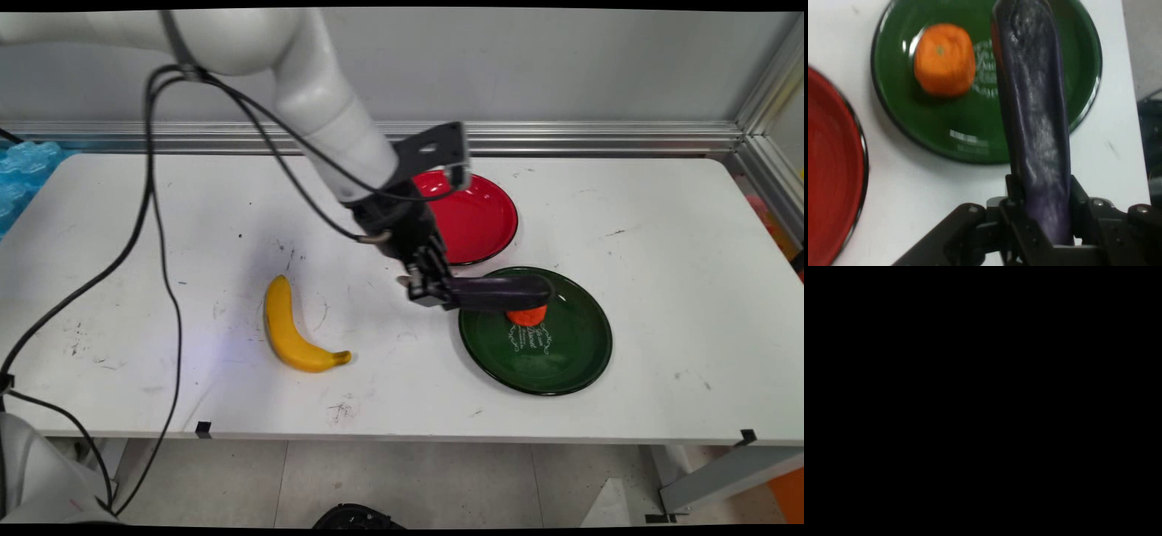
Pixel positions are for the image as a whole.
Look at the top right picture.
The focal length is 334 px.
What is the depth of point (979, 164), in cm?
32.0
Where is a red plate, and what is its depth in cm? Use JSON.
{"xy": [829, 172], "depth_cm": 31.9}
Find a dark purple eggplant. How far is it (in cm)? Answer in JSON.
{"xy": [1034, 117], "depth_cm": 16.0}
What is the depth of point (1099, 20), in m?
0.380
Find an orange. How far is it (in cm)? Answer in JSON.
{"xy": [945, 59], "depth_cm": 31.1}
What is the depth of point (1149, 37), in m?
1.103
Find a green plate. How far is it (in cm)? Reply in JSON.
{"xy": [973, 144], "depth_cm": 33.2}
